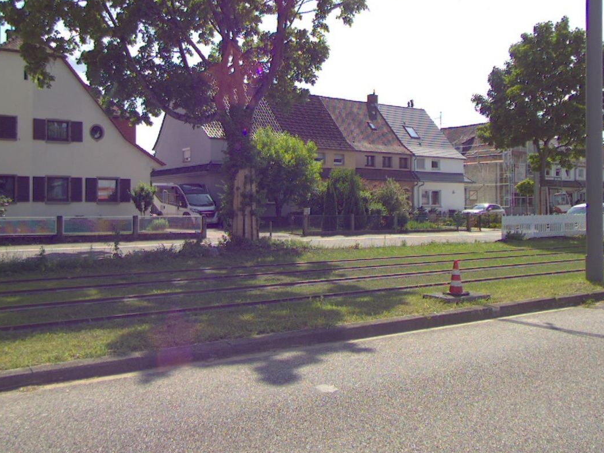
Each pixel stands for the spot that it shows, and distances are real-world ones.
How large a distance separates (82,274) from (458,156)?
150 ft

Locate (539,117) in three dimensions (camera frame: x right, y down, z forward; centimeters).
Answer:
(1019, -458, 2594)

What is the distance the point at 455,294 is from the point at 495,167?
50314mm

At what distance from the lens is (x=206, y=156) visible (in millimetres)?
36819

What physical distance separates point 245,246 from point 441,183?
37660mm

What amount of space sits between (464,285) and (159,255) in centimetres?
737

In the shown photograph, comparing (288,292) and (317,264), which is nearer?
(288,292)

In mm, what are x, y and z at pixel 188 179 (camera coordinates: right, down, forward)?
(-7247, -2870, 35276)

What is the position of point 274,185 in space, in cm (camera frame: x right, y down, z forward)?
(-173, -242, 3494)

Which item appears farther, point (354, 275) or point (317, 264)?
point (317, 264)

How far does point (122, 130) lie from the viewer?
101 feet

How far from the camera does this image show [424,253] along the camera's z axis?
1695 cm

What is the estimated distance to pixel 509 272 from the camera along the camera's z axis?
12.8m

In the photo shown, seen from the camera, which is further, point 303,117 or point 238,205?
point 303,117

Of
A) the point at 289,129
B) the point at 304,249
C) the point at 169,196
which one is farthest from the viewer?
the point at 289,129

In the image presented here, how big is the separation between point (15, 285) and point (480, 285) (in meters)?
8.10

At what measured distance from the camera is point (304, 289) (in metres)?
10.0

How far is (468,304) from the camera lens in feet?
27.8

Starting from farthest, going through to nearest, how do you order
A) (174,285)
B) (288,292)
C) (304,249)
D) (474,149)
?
(474,149) > (304,249) > (174,285) > (288,292)

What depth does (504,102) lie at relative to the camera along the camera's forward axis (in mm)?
26813

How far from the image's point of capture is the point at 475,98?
94.0 feet

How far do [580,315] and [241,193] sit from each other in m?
11.0

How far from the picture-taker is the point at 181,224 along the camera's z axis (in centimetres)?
2486
